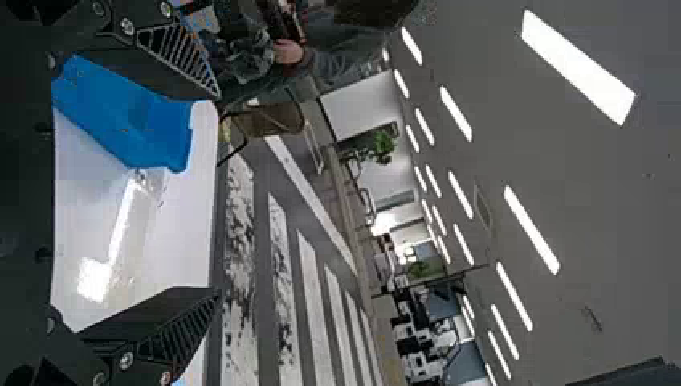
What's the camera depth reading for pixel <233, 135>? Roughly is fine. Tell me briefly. It's about 3.2 metres away.
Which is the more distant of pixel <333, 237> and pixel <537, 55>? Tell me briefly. Pixel <333, 237>, by depth.
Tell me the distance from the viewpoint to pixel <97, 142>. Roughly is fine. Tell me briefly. Looks like 0.5 metres.
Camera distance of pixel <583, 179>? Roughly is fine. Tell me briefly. That's 2.9 metres.
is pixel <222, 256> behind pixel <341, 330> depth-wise No
